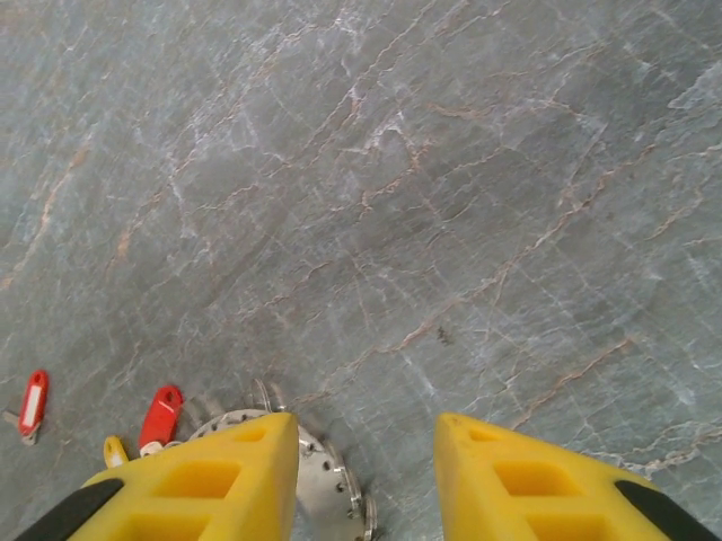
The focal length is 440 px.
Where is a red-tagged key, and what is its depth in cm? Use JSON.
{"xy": [161, 417], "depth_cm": 26.3}
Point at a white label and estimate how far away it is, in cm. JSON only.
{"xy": [34, 400], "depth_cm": 33.3}
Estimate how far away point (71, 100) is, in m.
0.36
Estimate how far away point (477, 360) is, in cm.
18.3
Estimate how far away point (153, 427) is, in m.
0.26
